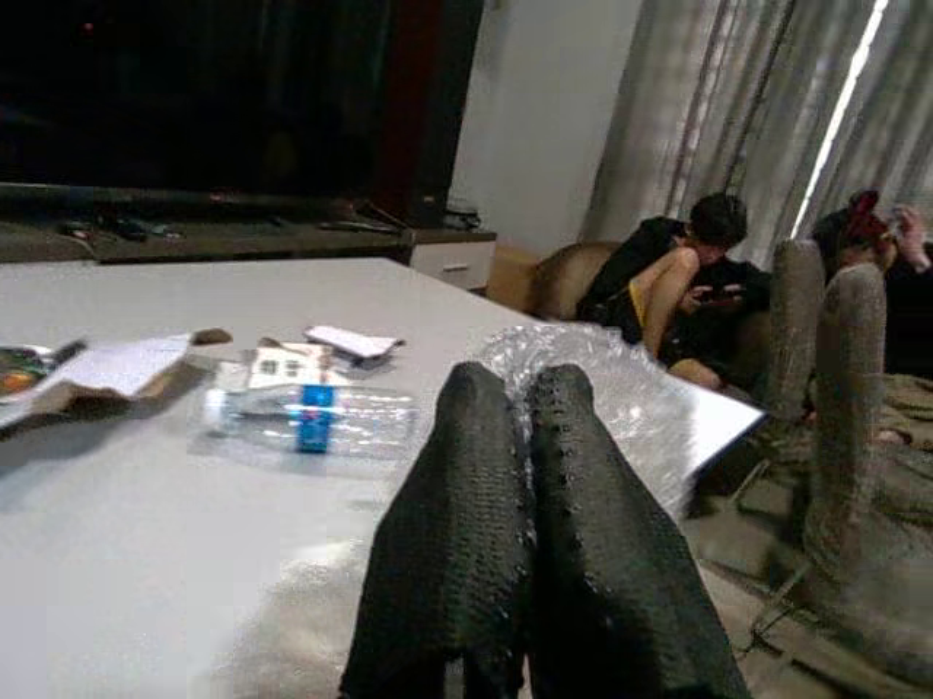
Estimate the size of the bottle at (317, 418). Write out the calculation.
Real span: about 15.2 cm
Opposite edges: (203, 410), (413, 425)
Span in pixels = sqrt((413 - 203)^2 + (425 - 410)^2) = 211 px
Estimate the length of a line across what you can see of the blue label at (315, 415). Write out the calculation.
Real span: about 4.8 cm
Opposite edges: (311, 451), (319, 386)
Span in pixels = sqrt((319 - 311)^2 + (451 - 386)^2) = 65 px
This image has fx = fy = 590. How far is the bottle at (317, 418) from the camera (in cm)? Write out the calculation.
Distance from the camera = focal length * real span / span in pixels = 590 * 15.2 / 211 = 42.5 cm
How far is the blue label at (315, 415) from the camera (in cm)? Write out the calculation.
Distance from the camera = focal length * real span / span in pixels = 590 * 4.8 / 65 = 43.6 cm
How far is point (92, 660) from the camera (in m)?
0.256
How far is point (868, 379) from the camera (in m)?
0.820
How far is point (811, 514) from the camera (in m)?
0.908
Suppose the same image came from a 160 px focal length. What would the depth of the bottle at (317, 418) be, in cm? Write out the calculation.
Distance from the camera = focal length * real span / span in pixels = 160 * 15.2 / 211 = 11.5 cm
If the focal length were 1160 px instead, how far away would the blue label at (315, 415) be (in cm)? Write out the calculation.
Distance from the camera = focal length * real span / span in pixels = 1160 * 4.8 / 65 = 85.7 cm
